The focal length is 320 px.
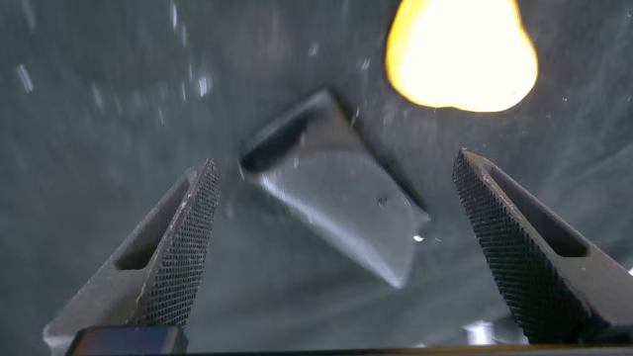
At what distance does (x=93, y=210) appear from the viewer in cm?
18.7

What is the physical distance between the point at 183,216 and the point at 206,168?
0.025m

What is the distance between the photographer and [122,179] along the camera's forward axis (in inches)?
7.25

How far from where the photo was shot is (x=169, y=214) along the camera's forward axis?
9.3 centimetres

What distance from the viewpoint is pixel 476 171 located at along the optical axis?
0.106 metres

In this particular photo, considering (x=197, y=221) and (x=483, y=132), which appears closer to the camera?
(x=197, y=221)

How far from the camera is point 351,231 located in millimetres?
221

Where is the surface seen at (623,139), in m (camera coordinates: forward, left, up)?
(0.358, -0.354, 0.042)

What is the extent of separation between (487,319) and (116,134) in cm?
50.3

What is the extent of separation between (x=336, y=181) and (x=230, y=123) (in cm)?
7.3

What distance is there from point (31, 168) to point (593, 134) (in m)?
0.481

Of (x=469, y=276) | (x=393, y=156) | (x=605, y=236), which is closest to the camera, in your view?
(x=393, y=156)

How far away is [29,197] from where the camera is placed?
172mm

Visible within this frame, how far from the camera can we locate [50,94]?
0.154 meters

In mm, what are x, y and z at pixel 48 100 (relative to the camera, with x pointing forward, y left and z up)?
(155, 128, 37)

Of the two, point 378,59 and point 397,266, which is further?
point 397,266

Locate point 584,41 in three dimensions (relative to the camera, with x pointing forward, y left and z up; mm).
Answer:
(267, -231, 115)

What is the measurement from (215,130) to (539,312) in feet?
0.559

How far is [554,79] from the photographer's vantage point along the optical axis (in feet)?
0.905

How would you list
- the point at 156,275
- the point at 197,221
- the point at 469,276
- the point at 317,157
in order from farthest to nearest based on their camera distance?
the point at 469,276
the point at 317,157
the point at 197,221
the point at 156,275

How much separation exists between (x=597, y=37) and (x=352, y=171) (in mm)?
257

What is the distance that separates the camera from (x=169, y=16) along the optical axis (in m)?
0.156

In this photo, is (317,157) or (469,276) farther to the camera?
(469,276)
